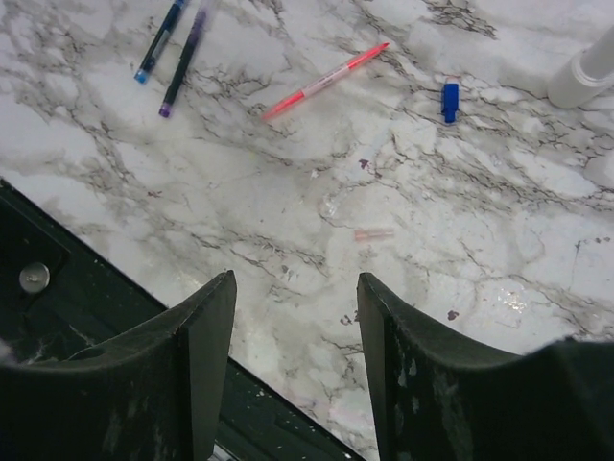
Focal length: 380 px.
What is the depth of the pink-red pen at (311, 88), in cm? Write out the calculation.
Physical size ≈ 13.8 cm
Endpoints: (262, 117), (389, 43)
Apparent size = √((389 − 262)² + (117 − 43)²) = 147 px
Distance from the camera = focal length × physical size / apparent size = 380 × 13.8 / 147 = 35.7 cm
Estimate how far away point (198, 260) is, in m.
0.344
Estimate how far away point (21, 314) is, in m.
0.350
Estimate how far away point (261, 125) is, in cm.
35.6
